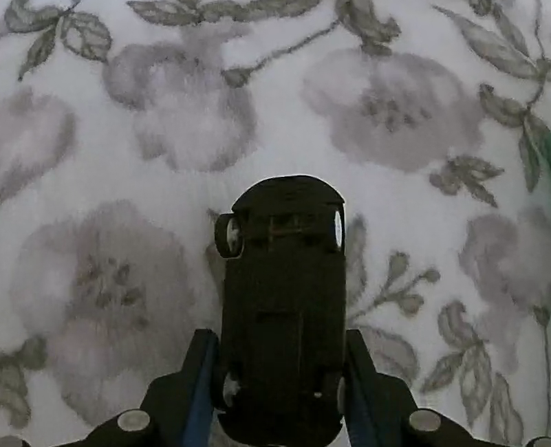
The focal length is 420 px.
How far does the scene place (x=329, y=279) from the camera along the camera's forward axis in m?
0.106

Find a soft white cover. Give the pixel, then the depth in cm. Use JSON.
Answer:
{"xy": [111, 146], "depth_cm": 13.8}

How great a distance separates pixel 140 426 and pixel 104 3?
0.164 metres

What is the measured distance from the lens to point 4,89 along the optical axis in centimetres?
13.8

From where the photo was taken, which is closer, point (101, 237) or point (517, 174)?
point (101, 237)

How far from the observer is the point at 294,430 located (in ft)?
0.313

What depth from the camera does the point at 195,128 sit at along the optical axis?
5.66 inches

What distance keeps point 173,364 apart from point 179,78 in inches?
3.97

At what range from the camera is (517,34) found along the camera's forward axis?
186mm

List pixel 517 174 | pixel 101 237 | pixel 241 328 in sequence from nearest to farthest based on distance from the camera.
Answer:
pixel 241 328, pixel 101 237, pixel 517 174

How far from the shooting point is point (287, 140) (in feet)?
0.484

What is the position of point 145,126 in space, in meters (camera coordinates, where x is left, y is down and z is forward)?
(0.046, -0.034, 0.142)

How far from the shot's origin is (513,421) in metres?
0.130

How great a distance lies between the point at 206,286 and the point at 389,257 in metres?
0.062

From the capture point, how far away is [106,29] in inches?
5.95

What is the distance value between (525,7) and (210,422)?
0.249 metres

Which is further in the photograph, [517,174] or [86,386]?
[517,174]

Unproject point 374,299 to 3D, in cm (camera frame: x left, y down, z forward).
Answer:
(-3.3, 2.5, 13.6)
